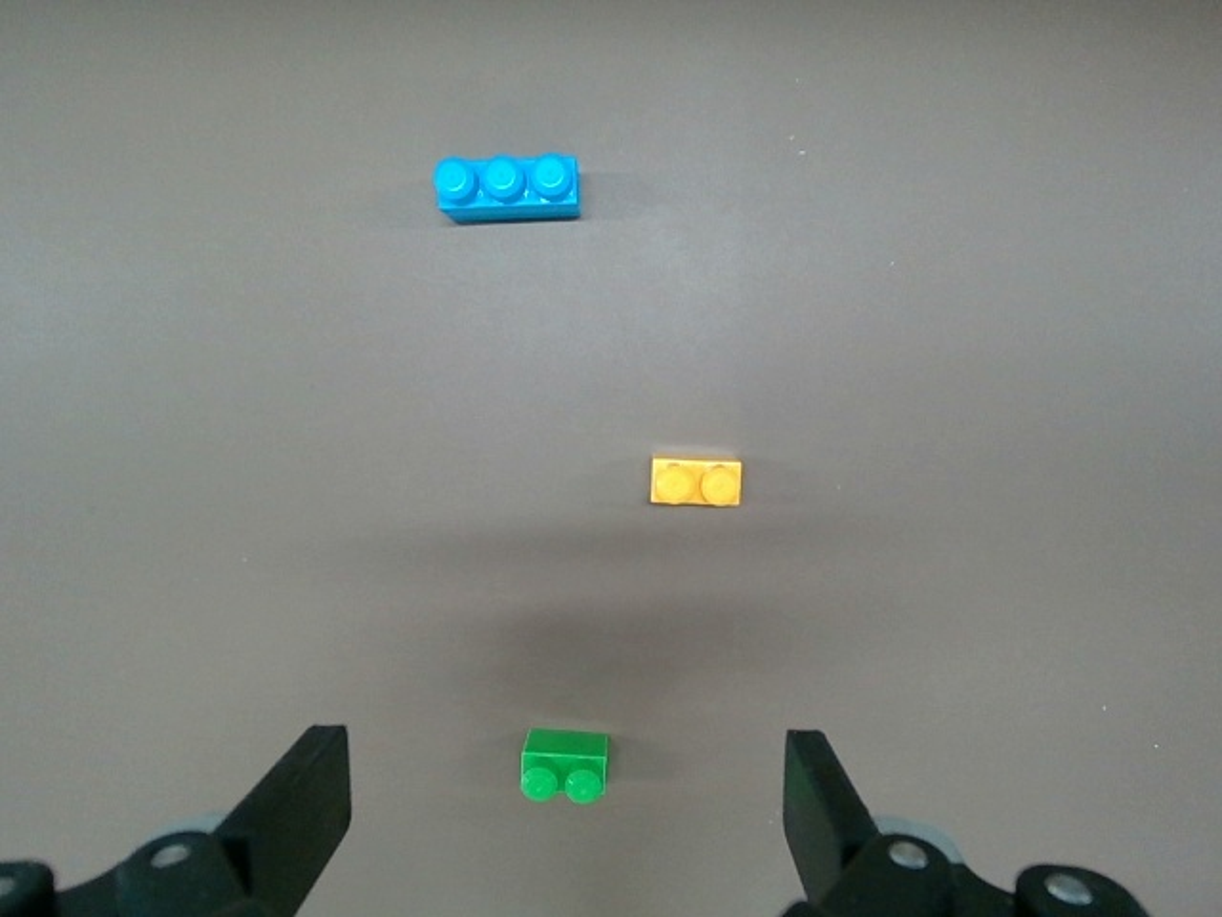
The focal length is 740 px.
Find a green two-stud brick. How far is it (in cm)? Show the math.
Location: (566, 763)
Opposite edges: (521, 763), (606, 770)
Size in pixels = sqrt((606 - 521)^2 + (770 - 763)^2) = 85 px
Actual size ≈ 6.3 cm
Distance = focal length * actual size / size in pixels = 740 * 6.3 / 85 = 54.8 cm
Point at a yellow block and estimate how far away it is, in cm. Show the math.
Location: (680, 482)
Opposite edges: (651, 480), (739, 483)
Size in pixels = sqrt((739 - 651)^2 + (483 - 480)^2) = 88 px
Actual size ≈ 6.0 cm
Distance = focal length * actual size / size in pixels = 740 * 6.0 / 88 = 50.5 cm
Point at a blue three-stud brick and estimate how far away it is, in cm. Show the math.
Location: (499, 190)
Opposite edges: (436, 190), (577, 185)
Size in pixels = sqrt((577 - 436)^2 + (190 - 185)^2) = 141 px
Actual size ≈ 9.3 cm
Distance = focal length * actual size / size in pixels = 740 * 9.3 / 141 = 48.8 cm
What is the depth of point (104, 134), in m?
0.526
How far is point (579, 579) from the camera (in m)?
0.564
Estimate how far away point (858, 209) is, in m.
0.529
